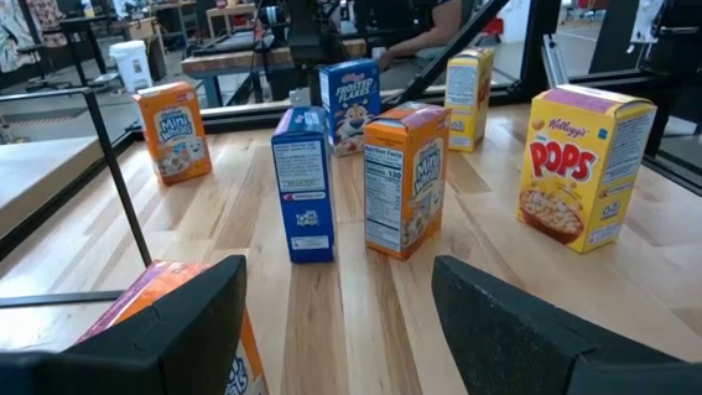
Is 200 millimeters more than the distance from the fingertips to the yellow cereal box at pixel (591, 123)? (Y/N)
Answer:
N.
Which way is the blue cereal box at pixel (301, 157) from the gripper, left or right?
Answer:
left
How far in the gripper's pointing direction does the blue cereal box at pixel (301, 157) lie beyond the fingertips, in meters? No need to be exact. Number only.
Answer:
0.22
